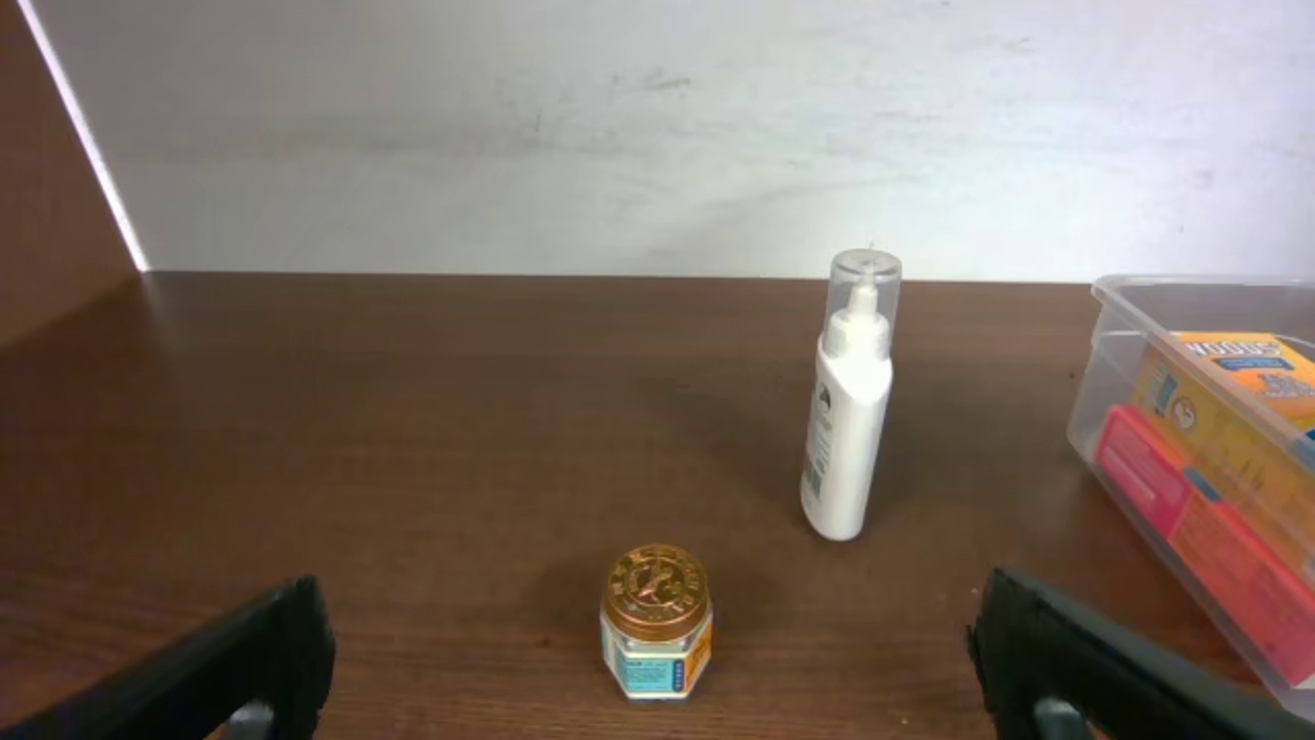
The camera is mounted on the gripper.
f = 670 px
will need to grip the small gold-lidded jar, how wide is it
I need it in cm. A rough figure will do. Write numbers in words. Four centimetres
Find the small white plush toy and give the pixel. Not in the image
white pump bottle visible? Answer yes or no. Yes
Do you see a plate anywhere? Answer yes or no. No
